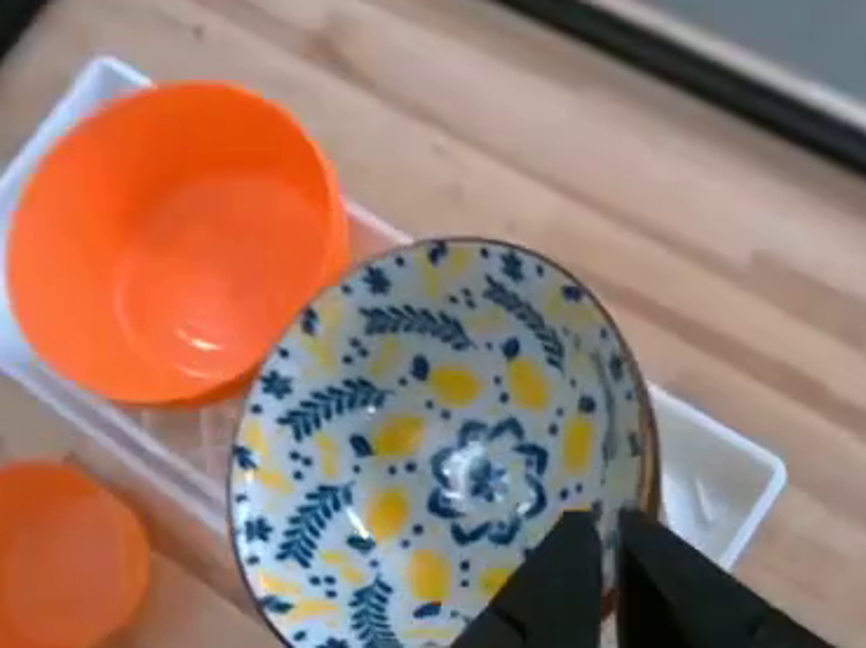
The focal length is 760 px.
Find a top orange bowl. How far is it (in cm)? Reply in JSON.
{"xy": [179, 233], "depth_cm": 29.9}
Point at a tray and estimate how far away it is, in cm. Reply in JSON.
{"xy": [721, 470], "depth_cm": 28.1}
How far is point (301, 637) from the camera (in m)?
0.195
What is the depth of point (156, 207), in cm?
29.7
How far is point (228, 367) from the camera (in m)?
0.280
